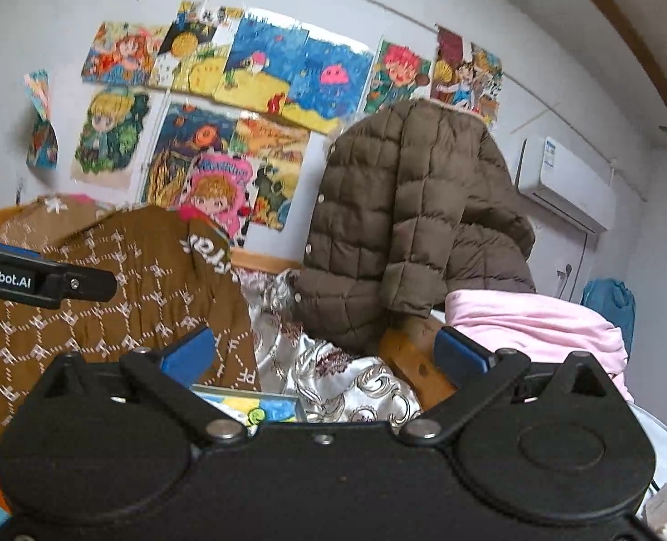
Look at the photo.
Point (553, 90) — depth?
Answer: Looks like 1474 millimetres.
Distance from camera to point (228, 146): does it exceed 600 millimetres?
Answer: Yes
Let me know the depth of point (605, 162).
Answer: I'd estimate 1777 millimetres.
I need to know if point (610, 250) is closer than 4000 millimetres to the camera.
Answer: Yes
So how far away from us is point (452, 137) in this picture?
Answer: I'd say 717 millimetres.
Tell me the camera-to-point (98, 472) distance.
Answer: Somewhere near 39 millimetres.
